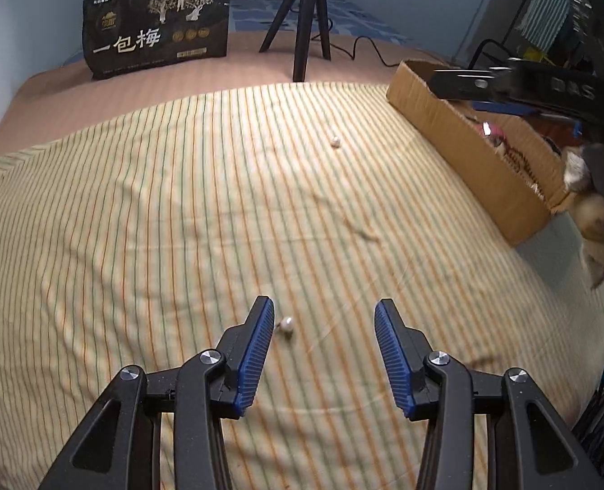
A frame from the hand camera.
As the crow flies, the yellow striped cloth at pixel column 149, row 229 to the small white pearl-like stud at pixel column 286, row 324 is 0.12m.
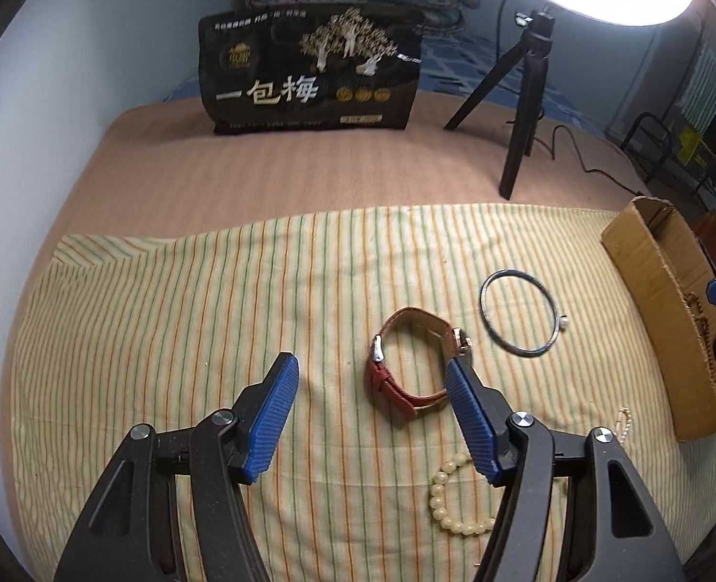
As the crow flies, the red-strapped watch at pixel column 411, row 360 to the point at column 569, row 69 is 1.91m.
